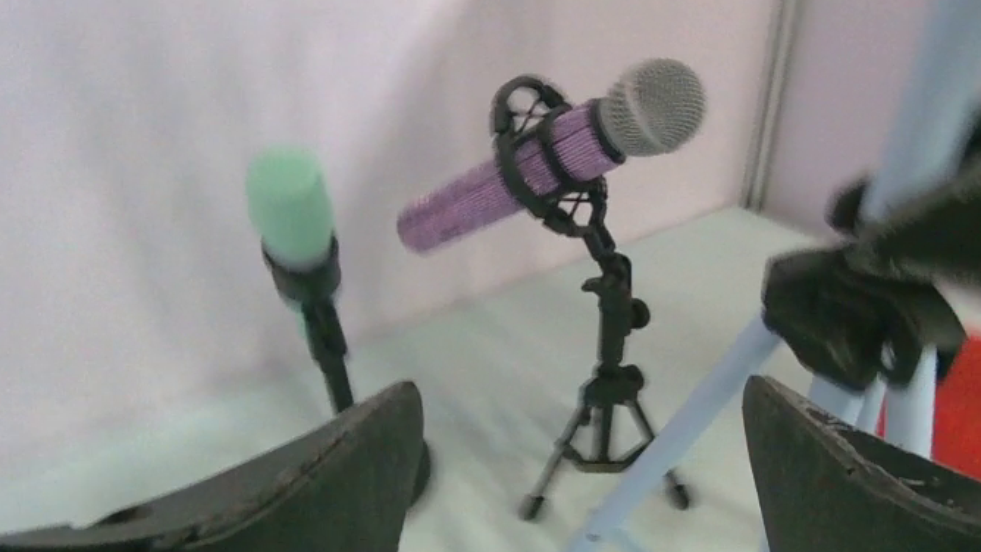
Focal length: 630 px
Left or right: which lateral move takes the gripper toward the glittery purple microphone at (x=649, y=110)?
right
Tell me if the glittery purple microphone at (x=649, y=110) is up or down from the black mic mount at (x=611, y=389) in this photo.
up
In the picture, do the jaws of the gripper sit to the left or to the right of the black mic mount at (x=611, y=389)?
left
